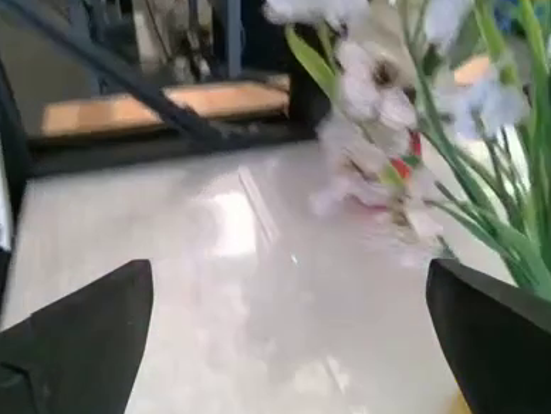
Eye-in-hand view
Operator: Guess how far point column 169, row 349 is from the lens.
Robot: Approximately 14.2 in
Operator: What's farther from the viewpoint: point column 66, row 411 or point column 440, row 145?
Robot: Point column 440, row 145
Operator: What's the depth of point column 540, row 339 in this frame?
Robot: Approximately 3.0 in
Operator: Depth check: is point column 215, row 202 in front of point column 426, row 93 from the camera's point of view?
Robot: No
